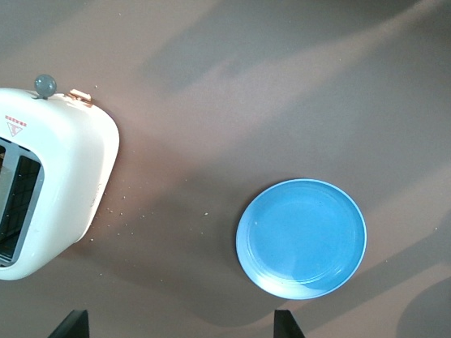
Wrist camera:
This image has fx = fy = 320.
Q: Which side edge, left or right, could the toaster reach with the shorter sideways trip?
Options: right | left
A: left
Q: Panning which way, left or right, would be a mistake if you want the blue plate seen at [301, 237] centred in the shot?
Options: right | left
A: left
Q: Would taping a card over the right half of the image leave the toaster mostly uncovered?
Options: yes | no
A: yes
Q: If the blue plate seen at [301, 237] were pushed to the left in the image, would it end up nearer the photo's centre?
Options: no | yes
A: yes
